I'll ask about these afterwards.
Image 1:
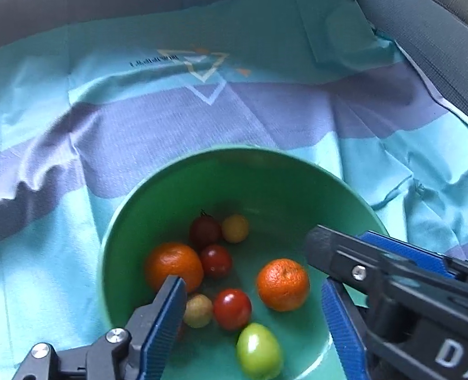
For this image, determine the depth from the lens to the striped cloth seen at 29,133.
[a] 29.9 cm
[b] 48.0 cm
[a]
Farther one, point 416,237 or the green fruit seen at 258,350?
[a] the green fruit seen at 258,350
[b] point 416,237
[b]
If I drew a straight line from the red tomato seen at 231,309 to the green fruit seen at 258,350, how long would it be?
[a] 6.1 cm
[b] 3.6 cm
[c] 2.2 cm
[b]
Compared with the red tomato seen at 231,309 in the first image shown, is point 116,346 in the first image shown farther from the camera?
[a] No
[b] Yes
[a]
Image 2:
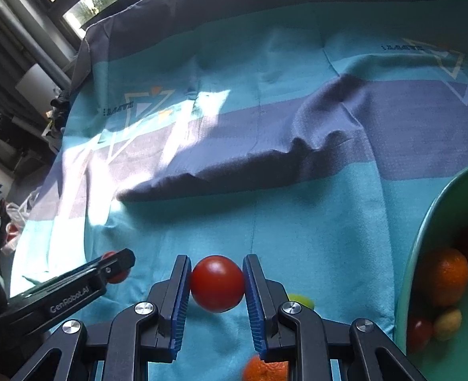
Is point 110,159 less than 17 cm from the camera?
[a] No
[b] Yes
[a]
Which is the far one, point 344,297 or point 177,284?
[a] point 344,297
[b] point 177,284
[a]
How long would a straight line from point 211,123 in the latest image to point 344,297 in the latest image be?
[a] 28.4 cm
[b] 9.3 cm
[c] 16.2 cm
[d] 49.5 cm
[a]
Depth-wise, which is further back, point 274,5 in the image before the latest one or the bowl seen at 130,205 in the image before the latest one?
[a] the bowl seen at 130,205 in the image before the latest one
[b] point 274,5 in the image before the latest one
[b]
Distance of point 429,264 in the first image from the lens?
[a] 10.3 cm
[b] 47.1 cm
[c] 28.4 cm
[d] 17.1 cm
[a]
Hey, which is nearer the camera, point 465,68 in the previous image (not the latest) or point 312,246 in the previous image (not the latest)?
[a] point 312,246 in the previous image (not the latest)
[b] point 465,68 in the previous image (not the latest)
[a]
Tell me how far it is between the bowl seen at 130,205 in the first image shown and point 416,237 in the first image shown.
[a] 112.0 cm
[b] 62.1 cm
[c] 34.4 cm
[c]
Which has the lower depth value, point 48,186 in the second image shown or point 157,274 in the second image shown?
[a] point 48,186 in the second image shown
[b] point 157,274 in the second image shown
[b]
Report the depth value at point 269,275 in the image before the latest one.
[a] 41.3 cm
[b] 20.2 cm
[b]
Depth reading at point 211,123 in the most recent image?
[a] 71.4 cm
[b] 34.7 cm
[b]
